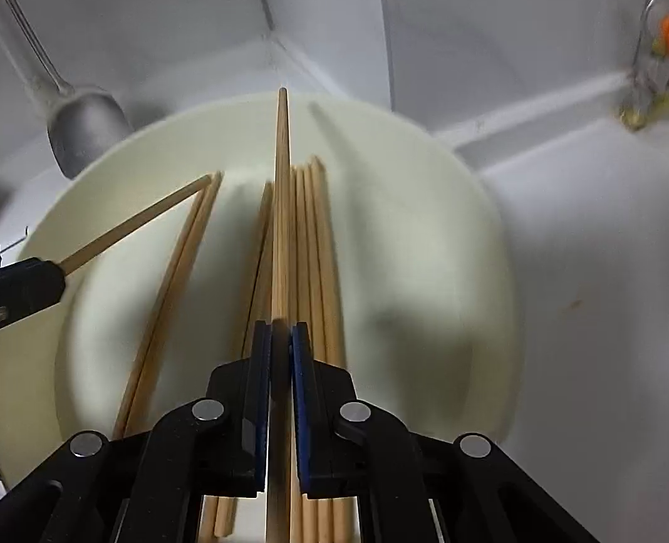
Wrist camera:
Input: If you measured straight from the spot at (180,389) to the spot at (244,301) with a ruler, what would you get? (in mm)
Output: 63 mm.
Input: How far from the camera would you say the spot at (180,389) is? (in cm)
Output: 19.4 cm.
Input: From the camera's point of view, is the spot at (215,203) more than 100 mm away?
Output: Yep.
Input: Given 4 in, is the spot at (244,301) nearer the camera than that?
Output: Nope.
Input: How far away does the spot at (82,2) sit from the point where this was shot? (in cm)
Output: 26.0 cm.
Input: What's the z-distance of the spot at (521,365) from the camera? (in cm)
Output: 12.7 cm.
